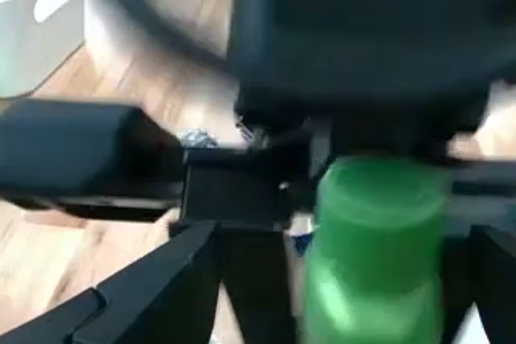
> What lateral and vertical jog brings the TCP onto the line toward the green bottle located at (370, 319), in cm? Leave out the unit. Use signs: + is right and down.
0.2, 0.0
